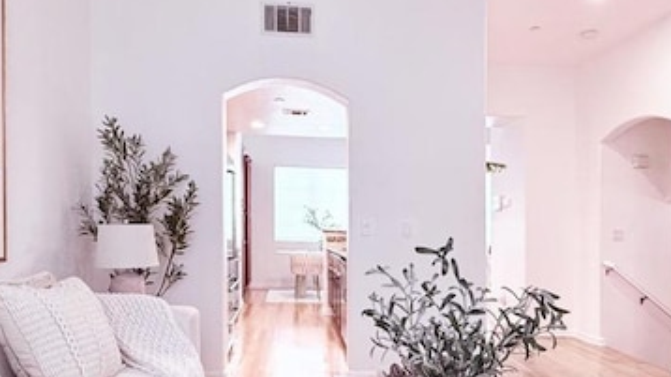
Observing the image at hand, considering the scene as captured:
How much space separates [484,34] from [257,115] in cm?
408

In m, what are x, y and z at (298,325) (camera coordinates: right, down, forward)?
(-0.39, 1.49, 6.09)

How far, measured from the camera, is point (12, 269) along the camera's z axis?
261 cm

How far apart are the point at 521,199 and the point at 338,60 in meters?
2.70

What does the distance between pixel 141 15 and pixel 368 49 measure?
5.09 feet

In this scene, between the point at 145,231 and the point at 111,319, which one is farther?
the point at 145,231

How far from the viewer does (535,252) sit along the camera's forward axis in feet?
18.4

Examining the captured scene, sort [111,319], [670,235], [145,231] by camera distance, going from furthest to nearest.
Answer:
[670,235] > [145,231] > [111,319]

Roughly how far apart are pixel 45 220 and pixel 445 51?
111 inches

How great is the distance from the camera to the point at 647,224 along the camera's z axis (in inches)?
209

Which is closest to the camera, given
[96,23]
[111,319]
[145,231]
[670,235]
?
[111,319]

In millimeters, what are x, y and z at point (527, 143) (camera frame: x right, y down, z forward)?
(1952, -452, 5665)

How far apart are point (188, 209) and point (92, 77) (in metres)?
1.09

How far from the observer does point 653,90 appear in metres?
4.60

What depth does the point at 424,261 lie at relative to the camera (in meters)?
3.99

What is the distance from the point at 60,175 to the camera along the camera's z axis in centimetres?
322

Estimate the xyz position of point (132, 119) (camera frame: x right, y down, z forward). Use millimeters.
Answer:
(-1346, -458, 3787)

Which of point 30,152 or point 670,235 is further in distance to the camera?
point 670,235

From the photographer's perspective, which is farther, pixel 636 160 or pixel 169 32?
pixel 636 160

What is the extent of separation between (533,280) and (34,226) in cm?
450

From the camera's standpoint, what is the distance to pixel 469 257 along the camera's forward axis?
157 inches

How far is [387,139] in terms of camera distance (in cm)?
400

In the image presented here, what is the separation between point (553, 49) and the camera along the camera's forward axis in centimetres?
529
